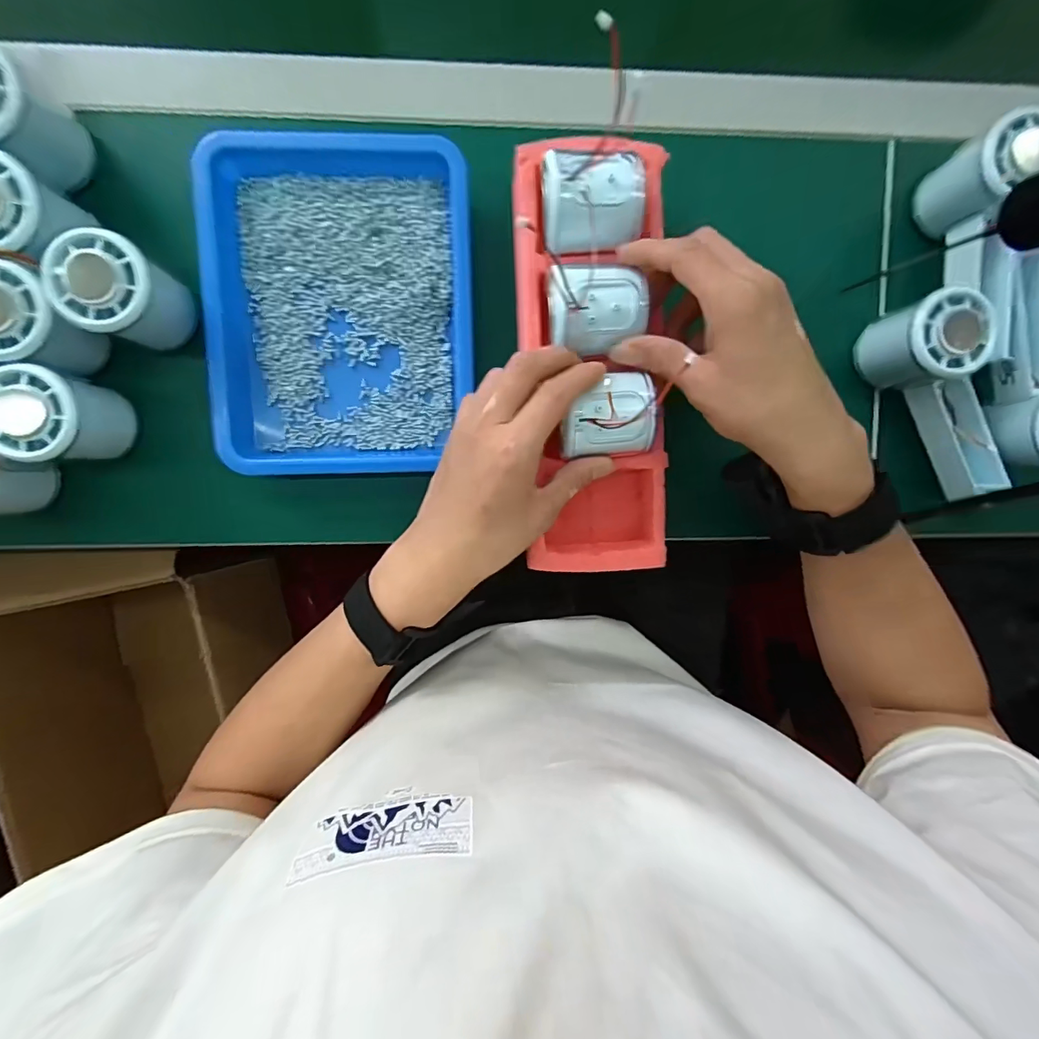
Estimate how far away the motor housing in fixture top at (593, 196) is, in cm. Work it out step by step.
Edge pixels: (586, 151), (586, 253)
Physical size ≈ 6.2 cm
Size in pixels = 253 − 151 = 102 px
Focal length ≈ 470 px
Distance from the camera = focal length × physical size / size in pixels = 470 × 6.2 / 102 = 28.6 cm
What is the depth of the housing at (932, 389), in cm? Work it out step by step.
Edge pixels: (949, 286), (949, 501)
Physical size ≈ 15.5 cm
Size in pixels = 501 − 286 = 215 px
Distance from the camera = focal length × physical size / size in pixels = 470 × 15.5 / 215 = 33.9 cm
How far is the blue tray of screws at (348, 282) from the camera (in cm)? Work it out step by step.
Edge pixels: (330, 133), (330, 474)
Physical size ≈ 23.5 cm
Size in pixels = 474 − 133 = 341 px
Distance from the camera = focal length × physical size / size in pixels = 470 × 23.5 / 341 = 32.4 cm
